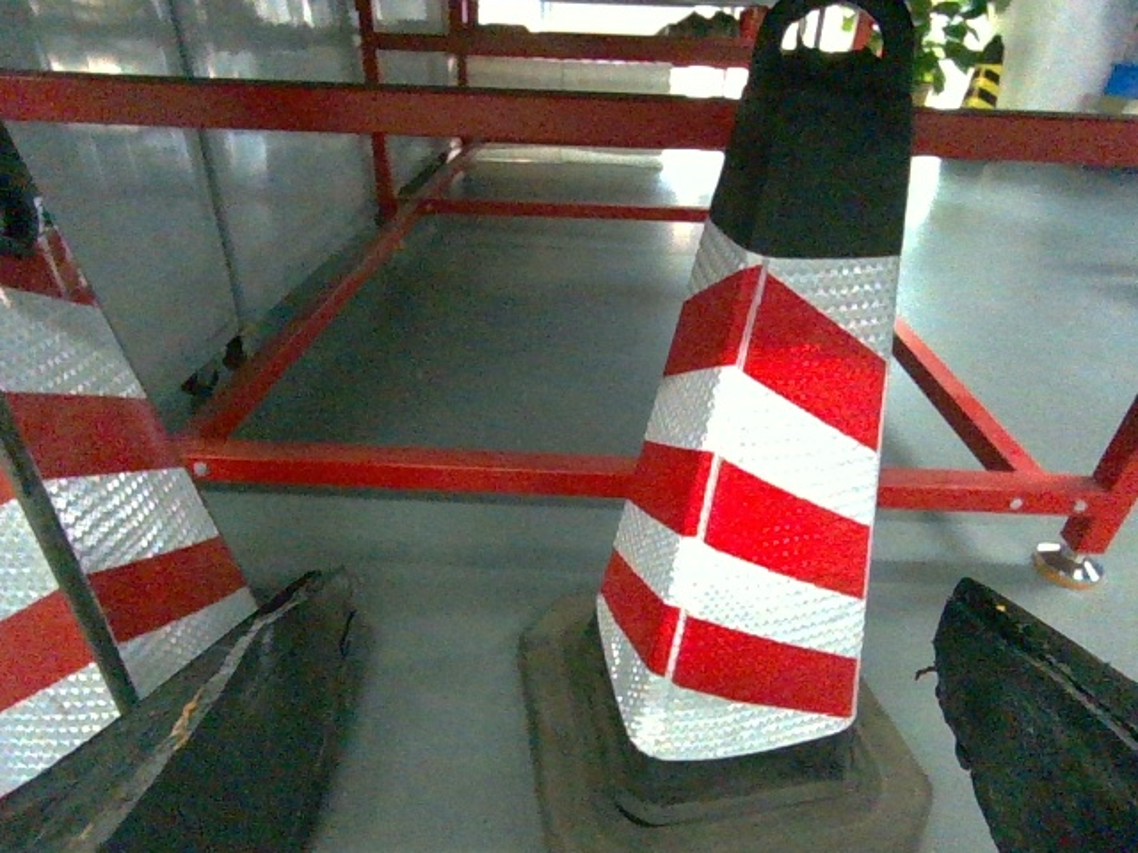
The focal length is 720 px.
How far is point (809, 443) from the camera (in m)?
0.499
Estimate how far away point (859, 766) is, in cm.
67.4
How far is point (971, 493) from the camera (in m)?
0.882
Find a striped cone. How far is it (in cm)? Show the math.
Position in the image: (733, 590)
Edges: (665, 368), (885, 390)
Span in the image = √((885 - 665)² + (390 - 368)²) = 221 px
Actual span ≈ 15.9 cm
Depth = focal length · actual span / span in the image = 720 · 15.9 / 221 = 51.8 cm
